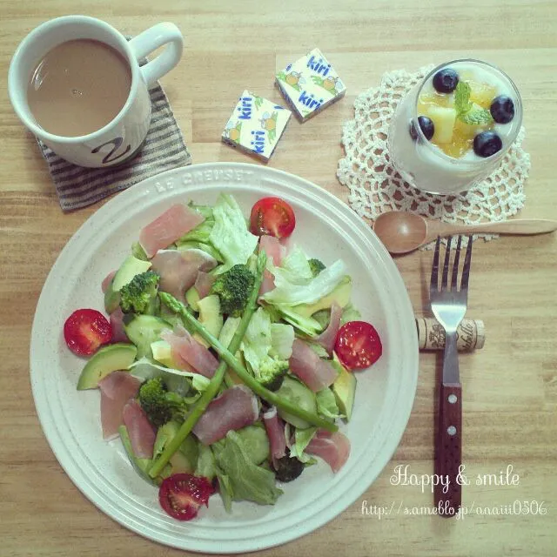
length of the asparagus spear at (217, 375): 15.8 cm.
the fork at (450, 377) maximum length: 18.6 cm.
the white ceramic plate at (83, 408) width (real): 25.7 cm.
